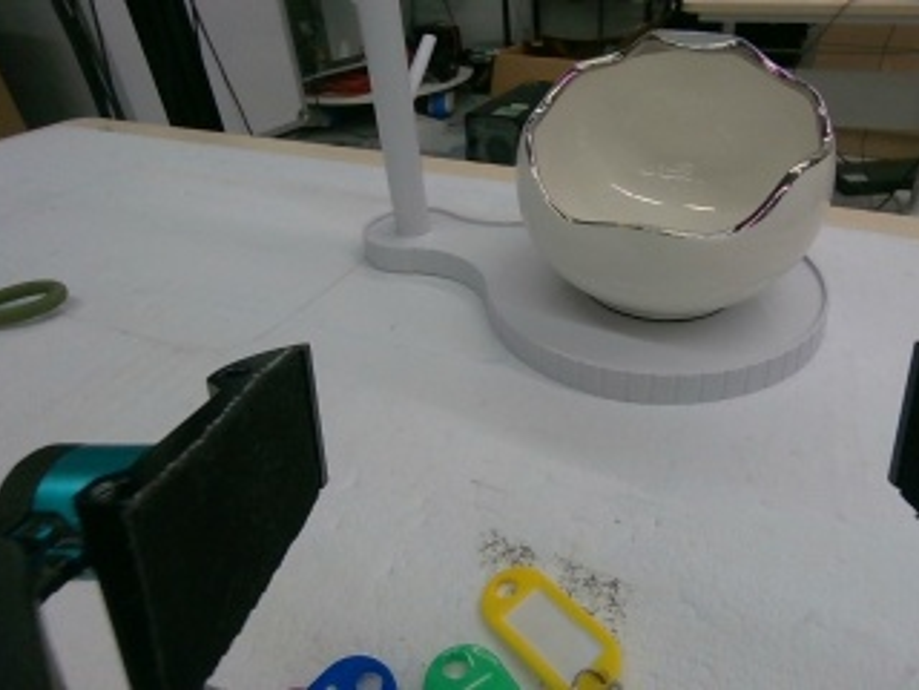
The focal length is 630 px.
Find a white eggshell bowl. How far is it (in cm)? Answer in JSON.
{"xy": [676, 168], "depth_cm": 32.2}
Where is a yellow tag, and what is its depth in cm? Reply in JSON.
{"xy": [538, 619], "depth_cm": 17.9}
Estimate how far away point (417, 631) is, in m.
0.18
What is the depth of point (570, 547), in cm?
20.1
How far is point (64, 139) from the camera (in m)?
0.58
